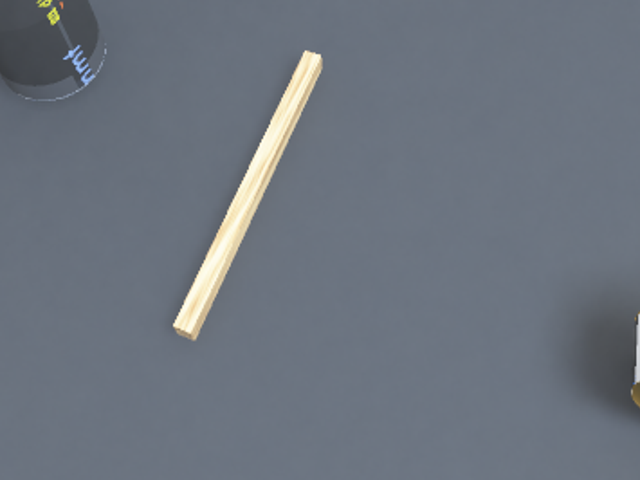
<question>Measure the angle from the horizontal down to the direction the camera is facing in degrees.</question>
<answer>68</answer>
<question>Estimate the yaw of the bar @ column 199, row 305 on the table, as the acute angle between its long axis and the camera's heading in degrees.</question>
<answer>27</answer>
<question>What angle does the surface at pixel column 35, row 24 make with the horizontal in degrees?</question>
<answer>90</answer>
